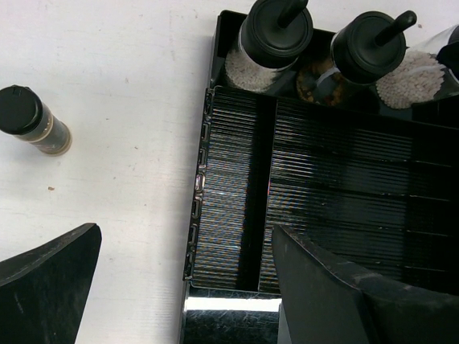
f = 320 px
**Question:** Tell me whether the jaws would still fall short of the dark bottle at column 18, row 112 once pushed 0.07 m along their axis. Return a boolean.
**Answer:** True

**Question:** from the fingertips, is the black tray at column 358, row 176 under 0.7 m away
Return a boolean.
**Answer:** True

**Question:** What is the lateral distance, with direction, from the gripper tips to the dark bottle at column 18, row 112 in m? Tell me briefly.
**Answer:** Just about 0.14 m left.

